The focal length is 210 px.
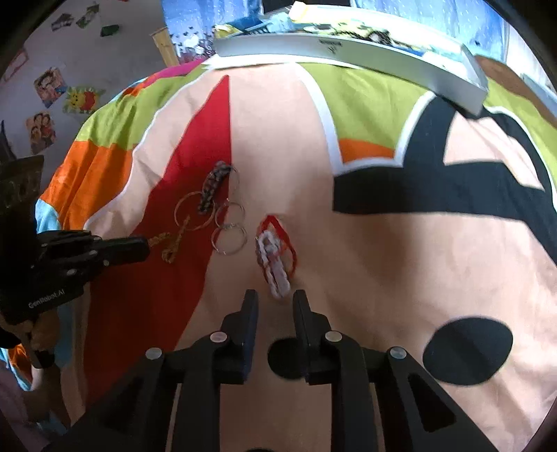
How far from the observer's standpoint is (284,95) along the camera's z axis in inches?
7.09

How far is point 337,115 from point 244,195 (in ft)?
0.372

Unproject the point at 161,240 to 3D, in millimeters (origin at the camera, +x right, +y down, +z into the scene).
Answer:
(-112, -1, 190)

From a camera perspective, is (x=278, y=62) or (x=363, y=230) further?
(x=278, y=62)

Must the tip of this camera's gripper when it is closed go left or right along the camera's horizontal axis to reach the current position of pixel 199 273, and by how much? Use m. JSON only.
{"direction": "left", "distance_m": 0.063}

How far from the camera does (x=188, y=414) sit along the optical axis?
41mm

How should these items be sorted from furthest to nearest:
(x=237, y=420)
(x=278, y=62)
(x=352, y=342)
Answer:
(x=278, y=62), (x=237, y=420), (x=352, y=342)

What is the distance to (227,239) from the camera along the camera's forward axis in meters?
0.178

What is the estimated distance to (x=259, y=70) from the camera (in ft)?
0.624

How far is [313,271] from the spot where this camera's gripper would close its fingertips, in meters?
0.036

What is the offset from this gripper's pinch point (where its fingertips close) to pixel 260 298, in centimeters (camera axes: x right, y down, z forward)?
(-1.1, 0.2, 1.1)

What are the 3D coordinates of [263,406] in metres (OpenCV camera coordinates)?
(-0.007, 0.097, 0.099)

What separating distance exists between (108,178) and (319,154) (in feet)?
0.978

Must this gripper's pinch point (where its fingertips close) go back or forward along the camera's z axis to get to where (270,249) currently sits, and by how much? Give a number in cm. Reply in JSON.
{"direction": "forward", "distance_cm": 2.5}

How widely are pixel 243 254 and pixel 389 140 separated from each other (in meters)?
0.155

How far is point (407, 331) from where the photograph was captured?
0.389ft

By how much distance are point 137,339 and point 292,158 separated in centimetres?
20.6

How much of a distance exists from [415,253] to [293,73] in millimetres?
208

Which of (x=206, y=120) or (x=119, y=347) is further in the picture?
(x=206, y=120)

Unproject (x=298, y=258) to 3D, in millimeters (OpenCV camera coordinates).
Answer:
(17, 12, 154)

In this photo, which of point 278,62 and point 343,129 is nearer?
point 343,129

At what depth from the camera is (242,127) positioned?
0.203 meters

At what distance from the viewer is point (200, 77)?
223mm

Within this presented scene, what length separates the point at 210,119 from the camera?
0.696 ft

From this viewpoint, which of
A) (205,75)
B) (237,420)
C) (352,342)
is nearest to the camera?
(352,342)

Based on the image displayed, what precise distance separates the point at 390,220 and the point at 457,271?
0.071m

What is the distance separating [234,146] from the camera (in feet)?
0.681
